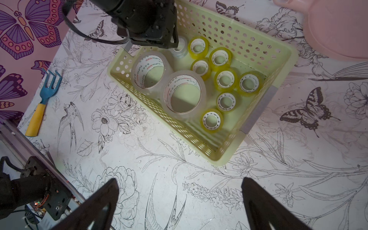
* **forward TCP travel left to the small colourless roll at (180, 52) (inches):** 11.7
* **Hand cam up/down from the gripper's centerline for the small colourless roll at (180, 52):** up
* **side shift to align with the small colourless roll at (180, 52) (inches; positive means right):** -0.1
